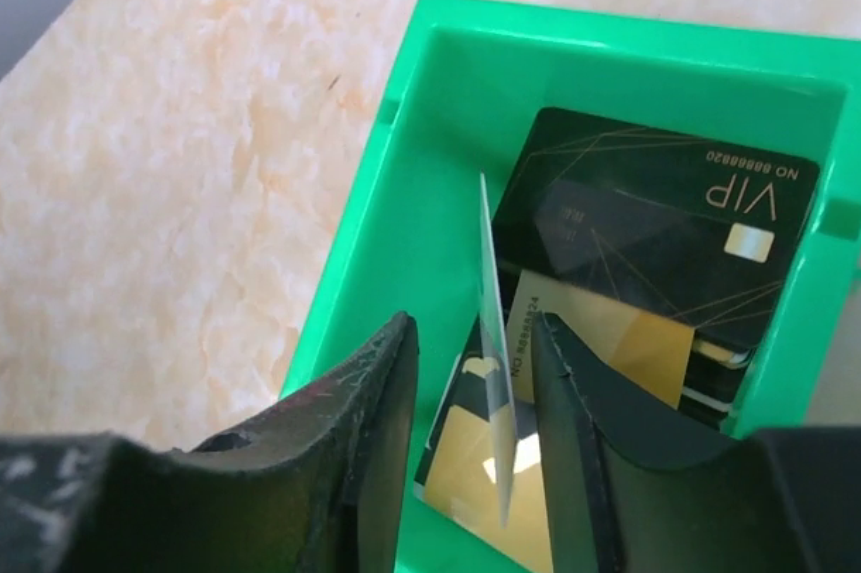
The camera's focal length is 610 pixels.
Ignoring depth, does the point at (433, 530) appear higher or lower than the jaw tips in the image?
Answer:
lower
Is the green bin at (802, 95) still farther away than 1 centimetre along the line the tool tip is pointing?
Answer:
yes
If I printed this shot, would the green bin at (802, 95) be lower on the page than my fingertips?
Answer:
no
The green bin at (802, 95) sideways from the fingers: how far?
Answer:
right: 6.7 centimetres
